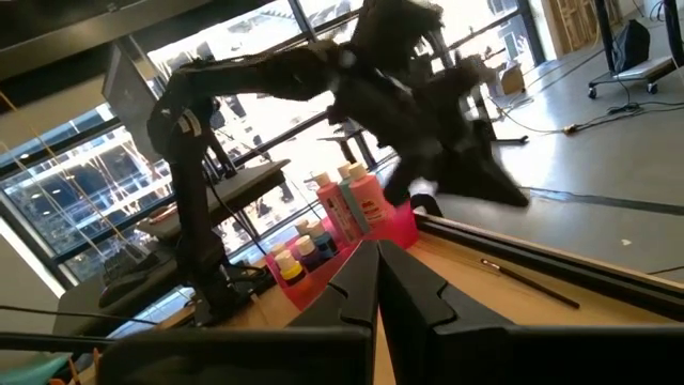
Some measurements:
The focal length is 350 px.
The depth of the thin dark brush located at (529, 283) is 15.6 inches.
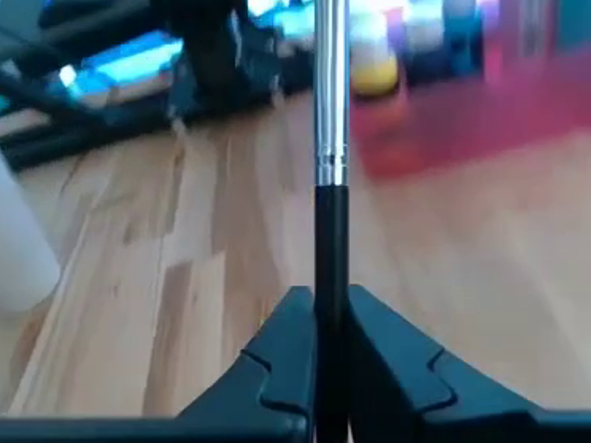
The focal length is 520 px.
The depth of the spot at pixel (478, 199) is 13.3 inches.
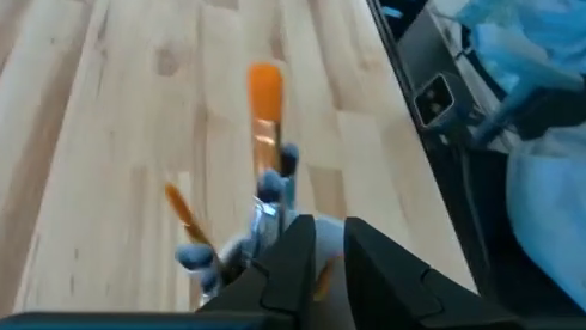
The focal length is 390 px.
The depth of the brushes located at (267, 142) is 5.2 inches.
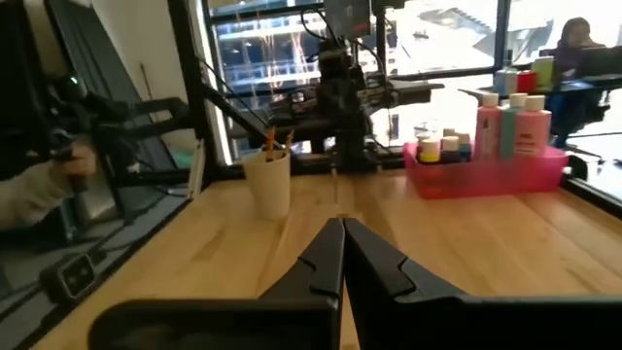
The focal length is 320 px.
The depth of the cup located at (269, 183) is 20.8 inches.
